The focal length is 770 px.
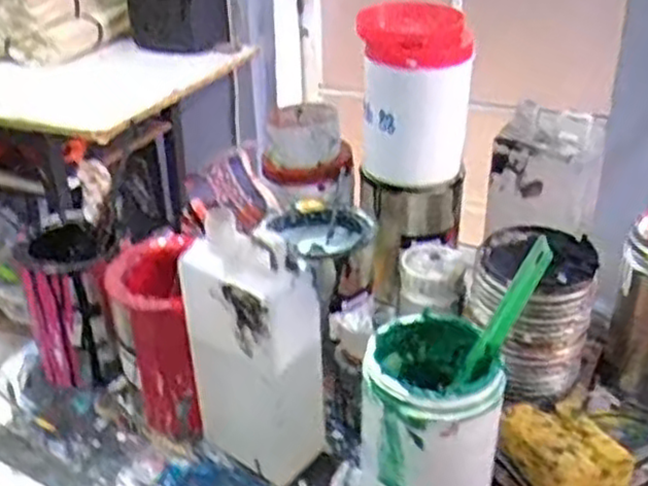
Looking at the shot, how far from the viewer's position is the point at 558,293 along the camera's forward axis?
0.654m

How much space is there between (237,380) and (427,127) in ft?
1.034

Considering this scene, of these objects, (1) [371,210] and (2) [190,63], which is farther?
(2) [190,63]

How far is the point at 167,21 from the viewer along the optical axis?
2.103 metres

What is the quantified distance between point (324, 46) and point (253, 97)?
0.909ft

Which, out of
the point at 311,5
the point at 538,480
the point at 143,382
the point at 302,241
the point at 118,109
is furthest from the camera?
the point at 311,5

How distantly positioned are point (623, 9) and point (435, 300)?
1.640m

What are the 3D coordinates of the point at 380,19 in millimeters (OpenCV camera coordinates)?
(55, -220, 754)

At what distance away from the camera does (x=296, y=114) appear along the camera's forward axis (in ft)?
2.816

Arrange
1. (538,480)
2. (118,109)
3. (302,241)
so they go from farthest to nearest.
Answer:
(118,109) → (302,241) → (538,480)

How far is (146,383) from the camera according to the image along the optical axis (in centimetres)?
66.8

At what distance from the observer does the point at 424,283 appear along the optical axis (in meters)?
0.727

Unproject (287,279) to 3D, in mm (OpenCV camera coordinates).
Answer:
(-26, 26, 549)

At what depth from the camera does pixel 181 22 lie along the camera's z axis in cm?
210.7

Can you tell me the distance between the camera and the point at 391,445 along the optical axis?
0.558m

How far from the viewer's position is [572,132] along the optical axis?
2.447ft

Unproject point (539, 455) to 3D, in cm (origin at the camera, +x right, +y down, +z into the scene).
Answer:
(16.6, 16.5, 60.1)

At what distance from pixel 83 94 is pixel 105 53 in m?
0.168

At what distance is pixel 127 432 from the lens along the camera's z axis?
707 millimetres

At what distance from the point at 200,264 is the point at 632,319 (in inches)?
16.12

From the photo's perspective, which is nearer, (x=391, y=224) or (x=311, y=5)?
(x=391, y=224)

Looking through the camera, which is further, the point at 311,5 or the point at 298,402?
the point at 311,5

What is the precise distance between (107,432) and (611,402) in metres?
0.476
